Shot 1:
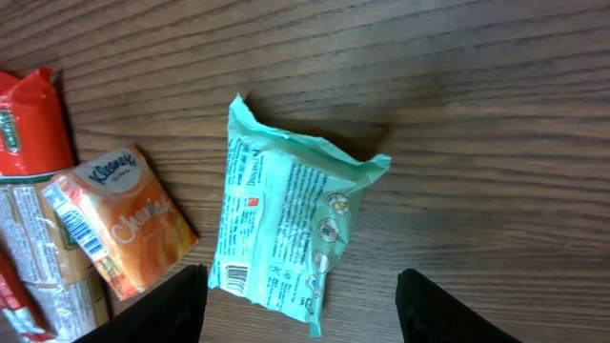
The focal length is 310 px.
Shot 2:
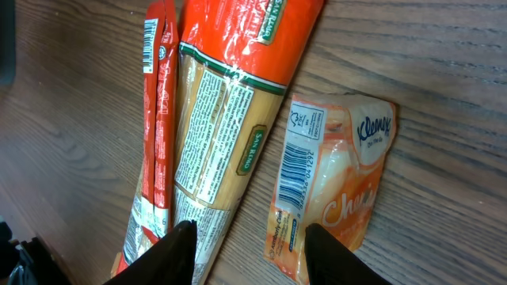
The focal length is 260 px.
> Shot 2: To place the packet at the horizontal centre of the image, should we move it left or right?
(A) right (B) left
B
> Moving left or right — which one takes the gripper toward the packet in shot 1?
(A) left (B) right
A
